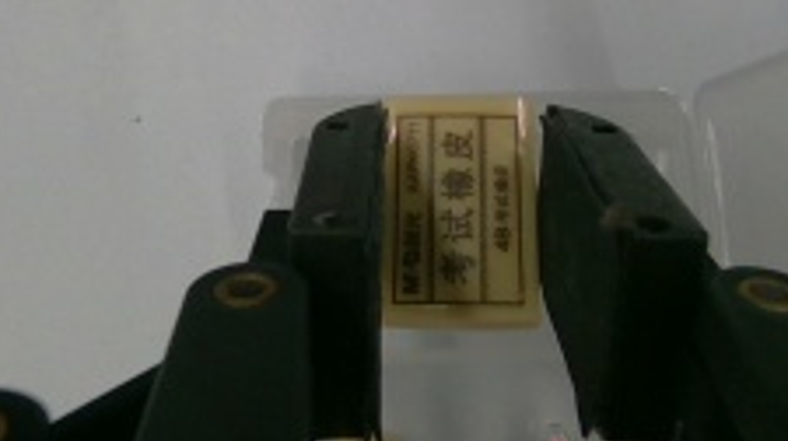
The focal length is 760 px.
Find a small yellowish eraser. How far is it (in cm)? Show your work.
Location: (457, 155)
Edge pixels: (462, 99), (462, 327)
Apparent size = 327 - 99 = 228 px
Physical size: about 2.6 cm
Distance = focal length * physical size / apparent size = 760 * 2.6 / 228 = 8.7 cm
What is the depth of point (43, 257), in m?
0.14
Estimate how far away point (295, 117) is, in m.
0.15
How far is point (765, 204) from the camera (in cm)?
14.4
